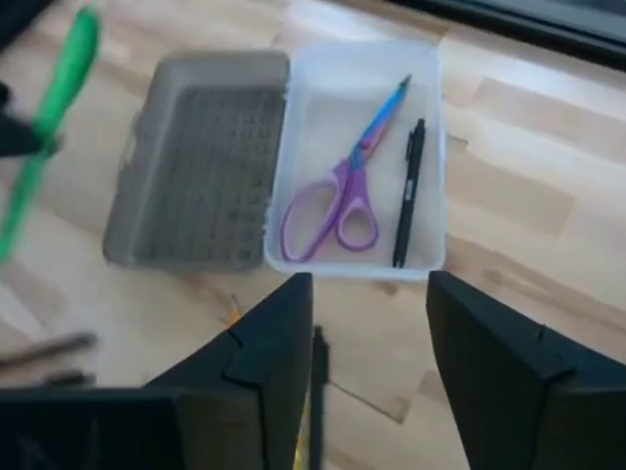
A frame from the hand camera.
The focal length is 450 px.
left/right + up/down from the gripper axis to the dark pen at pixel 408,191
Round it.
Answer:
Move 5 centimeters to the right and 5 centimeters down.
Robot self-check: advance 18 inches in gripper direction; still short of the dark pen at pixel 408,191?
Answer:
No.
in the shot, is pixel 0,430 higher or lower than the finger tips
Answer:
In the shot, pixel 0,430 appears lower than the finger tips.
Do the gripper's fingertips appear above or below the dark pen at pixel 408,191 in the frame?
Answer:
The gripper's fingertips appear below the dark pen at pixel 408,191 in the frame.
